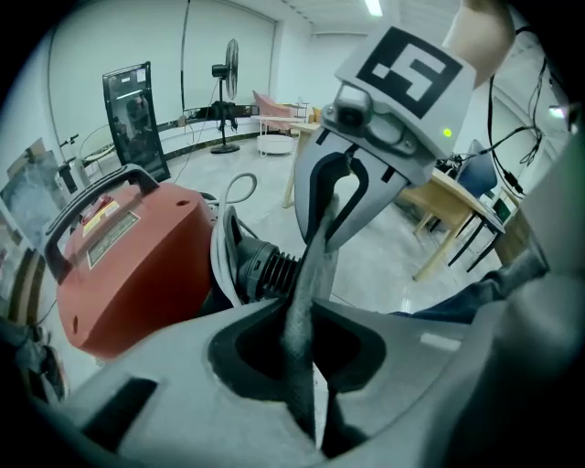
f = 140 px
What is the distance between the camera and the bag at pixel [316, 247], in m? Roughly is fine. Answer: ~0.12m
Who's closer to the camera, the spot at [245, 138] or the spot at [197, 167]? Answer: the spot at [197, 167]
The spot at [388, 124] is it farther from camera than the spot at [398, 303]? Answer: nope
